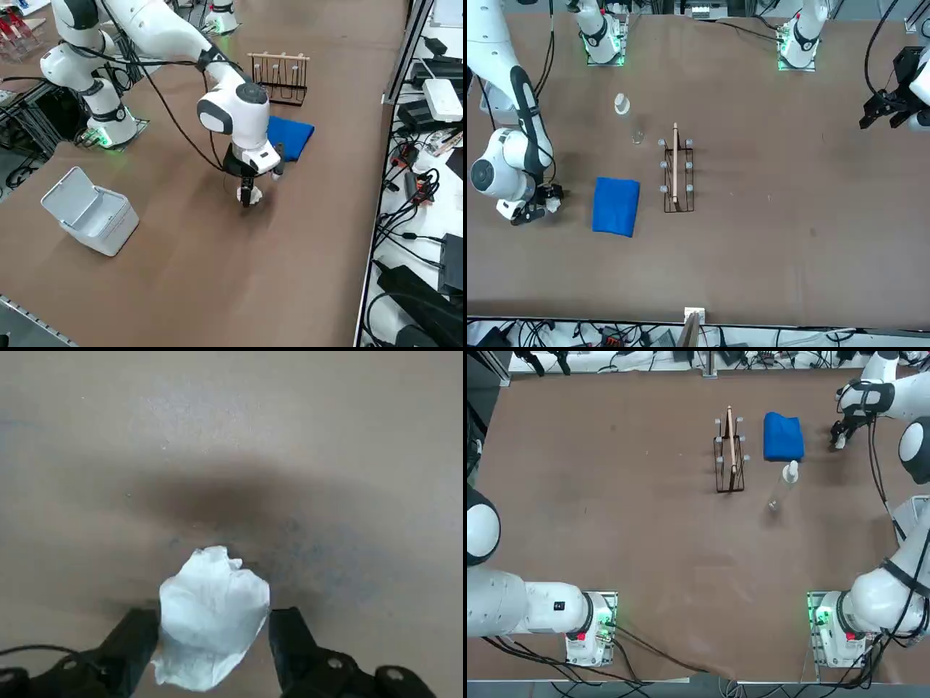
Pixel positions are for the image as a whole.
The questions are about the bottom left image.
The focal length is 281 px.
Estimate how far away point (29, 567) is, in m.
0.157
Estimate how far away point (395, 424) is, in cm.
14.2
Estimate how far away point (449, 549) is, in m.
0.159
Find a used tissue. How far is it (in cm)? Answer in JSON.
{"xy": [213, 608], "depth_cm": 13.2}
